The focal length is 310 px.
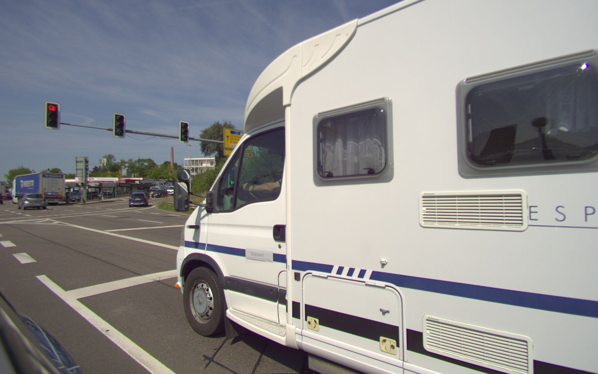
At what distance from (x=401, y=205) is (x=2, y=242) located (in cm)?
1223

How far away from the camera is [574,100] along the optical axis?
143cm

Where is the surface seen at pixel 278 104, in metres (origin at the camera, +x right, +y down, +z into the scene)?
(-0.11, -0.57, 2.24)

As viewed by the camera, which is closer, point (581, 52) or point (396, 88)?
point (581, 52)

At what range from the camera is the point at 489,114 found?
5.02 feet

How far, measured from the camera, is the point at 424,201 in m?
1.67

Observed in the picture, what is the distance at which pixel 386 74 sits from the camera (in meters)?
1.79

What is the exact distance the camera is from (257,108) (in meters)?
2.72

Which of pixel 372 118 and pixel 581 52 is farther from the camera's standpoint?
pixel 372 118

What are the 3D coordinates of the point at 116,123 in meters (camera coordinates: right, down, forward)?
(-10.07, -3.42, 17.60)

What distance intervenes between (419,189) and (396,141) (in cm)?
29

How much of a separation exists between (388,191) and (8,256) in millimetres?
9184

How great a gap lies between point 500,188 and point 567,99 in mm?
522

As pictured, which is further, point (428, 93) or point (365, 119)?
point (365, 119)

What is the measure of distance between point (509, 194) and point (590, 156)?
1.04ft

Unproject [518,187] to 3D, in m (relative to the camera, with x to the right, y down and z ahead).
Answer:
(1.03, 0.01, 1.42)

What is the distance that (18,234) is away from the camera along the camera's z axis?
11.2m

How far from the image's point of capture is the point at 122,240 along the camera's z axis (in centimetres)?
999

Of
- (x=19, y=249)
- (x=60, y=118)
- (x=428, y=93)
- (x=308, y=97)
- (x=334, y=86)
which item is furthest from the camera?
(x=60, y=118)

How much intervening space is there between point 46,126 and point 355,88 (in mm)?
19119

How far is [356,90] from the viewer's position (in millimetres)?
1889

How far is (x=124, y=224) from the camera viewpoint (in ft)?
52.2

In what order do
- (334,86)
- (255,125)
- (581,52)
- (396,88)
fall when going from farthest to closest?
(255,125), (334,86), (396,88), (581,52)
